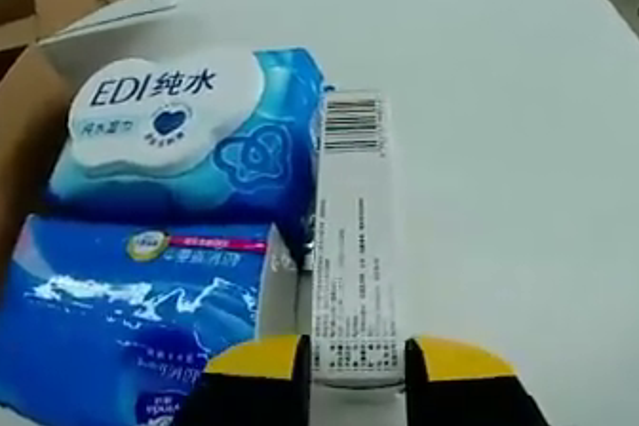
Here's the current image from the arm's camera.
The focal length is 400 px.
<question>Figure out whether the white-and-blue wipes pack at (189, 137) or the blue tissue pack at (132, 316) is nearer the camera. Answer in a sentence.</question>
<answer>Depth-wise, of the blue tissue pack at (132, 316) and the white-and-blue wipes pack at (189, 137), the nearer is the blue tissue pack.</answer>
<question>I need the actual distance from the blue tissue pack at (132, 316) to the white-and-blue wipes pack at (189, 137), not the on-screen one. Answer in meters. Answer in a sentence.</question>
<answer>The blue tissue pack at (132, 316) and the white-and-blue wipes pack at (189, 137) sit about 0.075 m from each other.</answer>
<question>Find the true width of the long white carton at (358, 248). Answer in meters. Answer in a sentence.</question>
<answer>Side to side, the width of the long white carton at (358, 248) is about 0.025 m.</answer>
